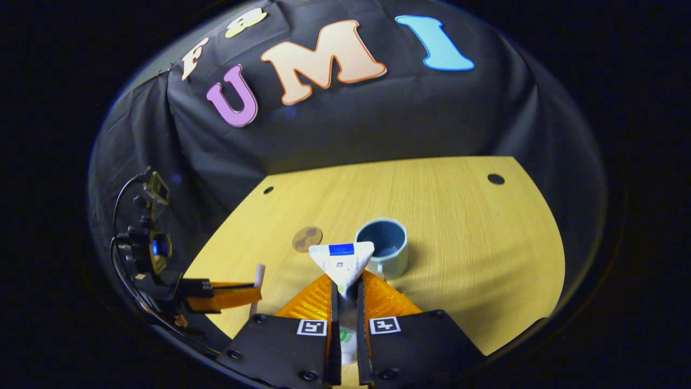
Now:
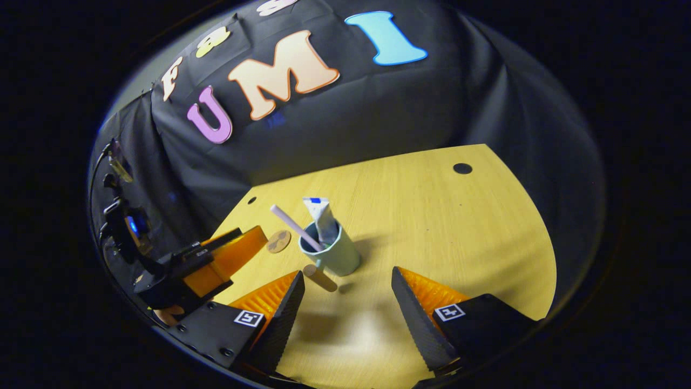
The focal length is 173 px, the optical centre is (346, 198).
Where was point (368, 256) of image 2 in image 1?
[416, 260]
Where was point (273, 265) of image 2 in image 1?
[302, 266]
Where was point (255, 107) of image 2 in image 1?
[289, 90]
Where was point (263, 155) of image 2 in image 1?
[288, 143]
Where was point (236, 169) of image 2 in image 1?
[253, 156]
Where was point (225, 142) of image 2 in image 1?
[247, 126]
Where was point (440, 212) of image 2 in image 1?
[480, 219]
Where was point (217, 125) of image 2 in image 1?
[240, 107]
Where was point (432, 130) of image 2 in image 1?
[467, 138]
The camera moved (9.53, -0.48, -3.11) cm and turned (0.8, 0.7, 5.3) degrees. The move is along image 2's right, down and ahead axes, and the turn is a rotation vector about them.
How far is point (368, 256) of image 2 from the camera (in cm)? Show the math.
Same point in image 1: (416, 260)
Lens distortion: too large to triangulate
Depth: about 32.0 cm
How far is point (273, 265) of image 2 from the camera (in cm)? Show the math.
Same point in image 1: (302, 266)
Lens distortion: too large to triangulate
Depth: about 38.2 cm
